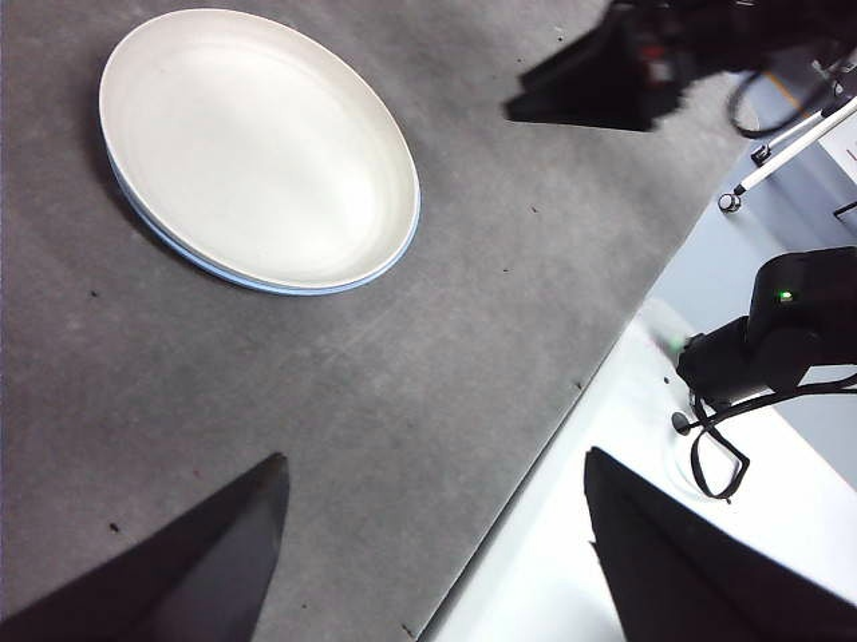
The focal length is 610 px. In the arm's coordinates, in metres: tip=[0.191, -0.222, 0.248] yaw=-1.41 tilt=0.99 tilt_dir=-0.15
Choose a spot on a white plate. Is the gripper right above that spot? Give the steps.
White plate: pixel (255, 147)
Spot straight below the gripper: (245, 609)
Offset right in the image ~ -0.043 m
Offset up in the image ~ 0.278 m
Image right, in the arm's axes = (cos(yaw), sin(yaw)) = (cos(-1.41), sin(-1.41)) = (0.160, -0.987)
Image up, in the arm's axes = (-sin(yaw), cos(yaw)) = (0.987, 0.160)
Move = offset right * image right + offset up * image up = -0.043 * (0.160, -0.987) + 0.278 * (0.987, 0.160) = (0.268, 0.087) m
Target = tip + move = (0.191, -0.222) + (0.268, 0.087) = (0.459, -0.135) m
Length of the move = sqrt(0.268**2 + 0.087**2) = 0.282 m
Lined up (within 0.02 m)? 0.282 >= 0.02, so no
